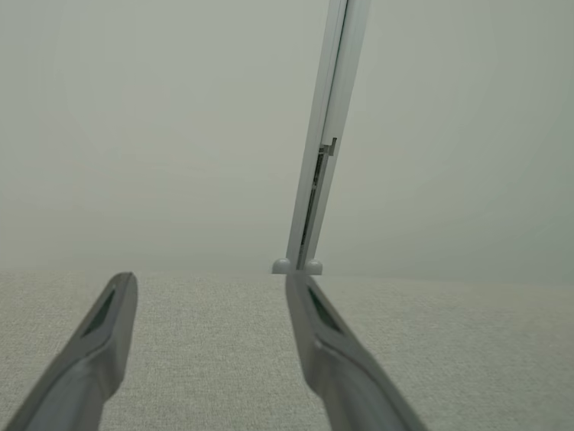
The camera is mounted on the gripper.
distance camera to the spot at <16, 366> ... 25 cm
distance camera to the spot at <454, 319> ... 43 cm
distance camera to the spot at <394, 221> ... 86 cm
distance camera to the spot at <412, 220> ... 87 cm
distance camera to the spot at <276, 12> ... 66 cm
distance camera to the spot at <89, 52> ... 59 cm
